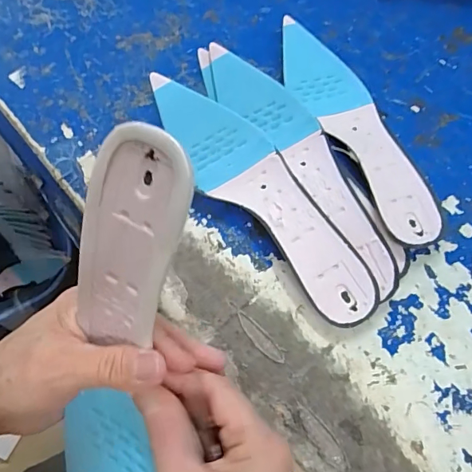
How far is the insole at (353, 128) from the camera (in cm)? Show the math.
Edges: (282, 23), (437, 238)
Real size ≈ 23.8 cm
Size in pixels = sqrt((437 - 282)^2 + (238 - 23)^2) = 265 px
Focal length ≈ 450 px
Distance from the camera = focal length * real size / size in pixels = 450 * 23.8 / 265 = 40.4 cm
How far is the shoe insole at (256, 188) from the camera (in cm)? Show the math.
Edges: (149, 76), (375, 305)
Real size ≈ 26.0 cm
Size in pixels = sqrt((375 - 149)^2 + (305 - 76)^2) = 322 px
Distance from the camera = focal length * real size / size in pixels = 450 * 26.0 / 322 = 36.3 cm
